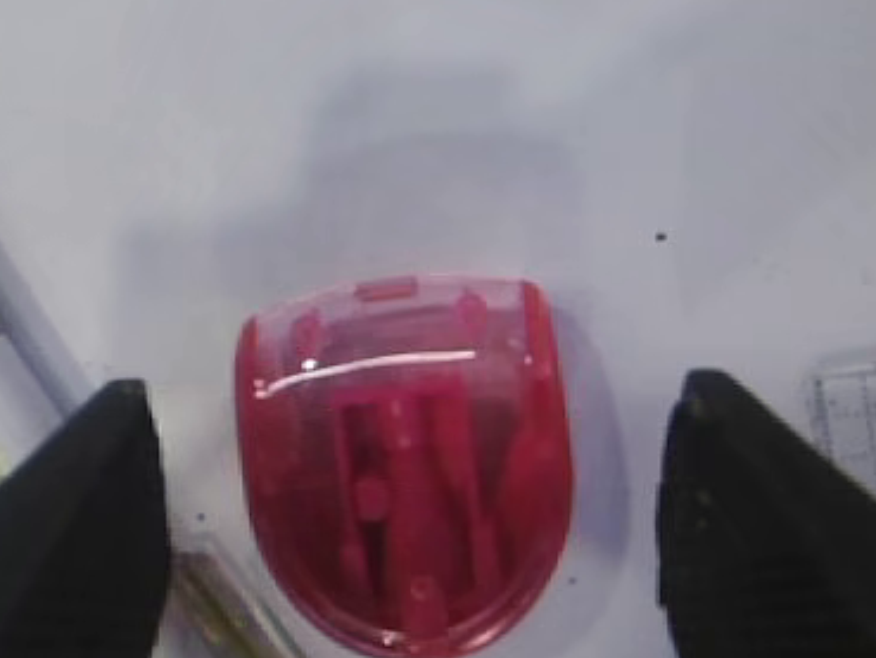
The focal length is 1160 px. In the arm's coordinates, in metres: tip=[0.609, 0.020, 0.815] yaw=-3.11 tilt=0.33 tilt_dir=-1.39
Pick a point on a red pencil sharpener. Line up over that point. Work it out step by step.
Red pencil sharpener: at (409, 457)
Spot straight below the gripper: (406, 382)
Offset right in the picture ~ 0.001 m
Offset up in the picture ~ -0.008 m
Picture right, in the arm's axes = (cos(yaw), sin(yaw)) = (cos(-3.11), sin(-3.11)) = (-1.000, -0.032)
Picture up, in the arm's axes = (-sin(yaw), cos(yaw)) = (0.032, -1.000)
Move = offset right * picture right + offset up * picture up = 0.001 * (-1.000, -0.032) + (-0.008) * (0.032, -1.000) = (-0.001, 0.008) m
Target = tip + move = (0.609, 0.020) + (-0.001, 0.008) = (0.608, 0.028) m
Length of the move = sqrt((-0.001)**2 + 0.008**2) = 0.008 m
Lined up to begin with (within 0.02 m)? 0.008 < 0.02, so yes
